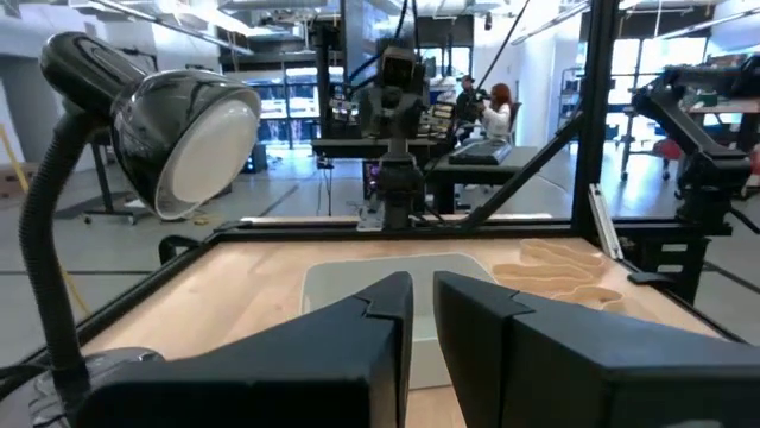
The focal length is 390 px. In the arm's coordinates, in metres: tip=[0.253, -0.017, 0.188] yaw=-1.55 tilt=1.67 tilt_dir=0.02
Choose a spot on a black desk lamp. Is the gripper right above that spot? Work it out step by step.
Black desk lamp: at (191, 132)
Going straight down, the gripper lands: below the image
Offset right in the image ≈ -0.147 m
Offset up in the image ≈ 0.180 m
Image right, in the arm's axes = (cos(yaw), sin(yaw)) = (cos(-1.55), sin(-1.55)) = (0.021, -1.000)
Image up, in the arm's axes = (-sin(yaw), cos(yaw)) = (1.000, 0.021)
Move = offset right · image right + offset up · image up = -0.147 · (0.021, -1.000) + 0.180 · (1.000, 0.021) = (0.177, 0.151) m
New position = tip + move = (0.253, -0.017) + (0.177, 0.151) = (0.430, 0.134) m
Length of the move = √(0.177² + 0.151²) = 0.233 m
Lined up (within 0.02 m)? 0.233 ≥ 0.02, so no
